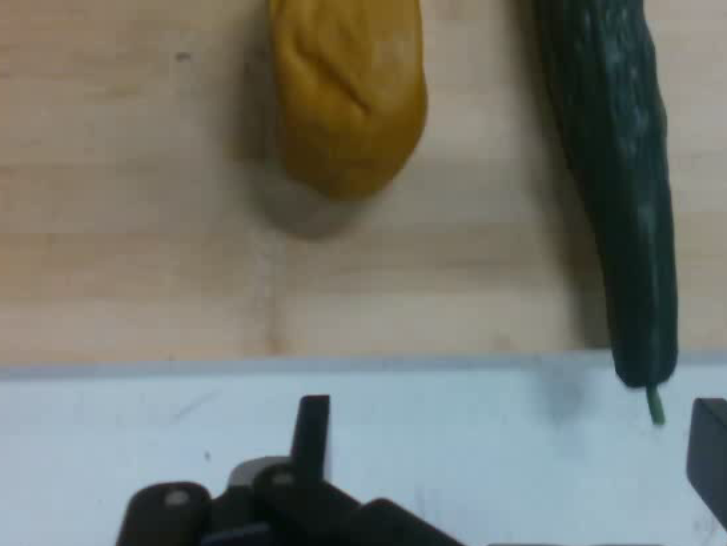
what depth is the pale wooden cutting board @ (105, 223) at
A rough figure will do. ~27 cm
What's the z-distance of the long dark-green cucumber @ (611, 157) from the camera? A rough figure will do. ~25 cm
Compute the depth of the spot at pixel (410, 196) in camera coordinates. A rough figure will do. ~27 cm
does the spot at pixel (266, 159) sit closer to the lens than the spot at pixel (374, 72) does no
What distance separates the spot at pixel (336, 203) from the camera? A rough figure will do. ~27 cm
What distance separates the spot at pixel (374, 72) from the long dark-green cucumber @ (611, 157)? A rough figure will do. ~8 cm
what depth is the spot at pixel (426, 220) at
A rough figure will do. ~27 cm
